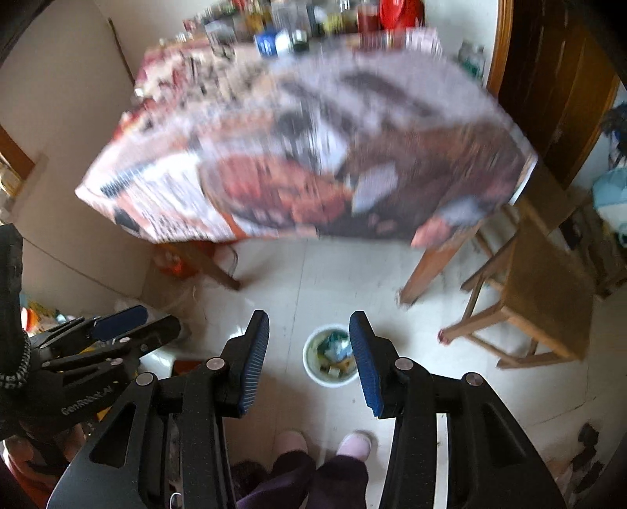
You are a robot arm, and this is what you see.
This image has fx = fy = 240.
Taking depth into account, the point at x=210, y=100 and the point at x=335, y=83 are 0.210 meters apart.
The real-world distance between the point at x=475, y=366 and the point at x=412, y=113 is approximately 0.886 meters.
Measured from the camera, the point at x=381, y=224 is 0.325 meters away.
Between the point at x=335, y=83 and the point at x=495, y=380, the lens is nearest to the point at x=335, y=83.
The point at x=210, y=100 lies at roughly 0.319 meters from the camera.
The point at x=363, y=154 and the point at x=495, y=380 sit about 0.964 meters from each other.
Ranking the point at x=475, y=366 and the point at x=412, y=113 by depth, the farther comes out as the point at x=475, y=366.
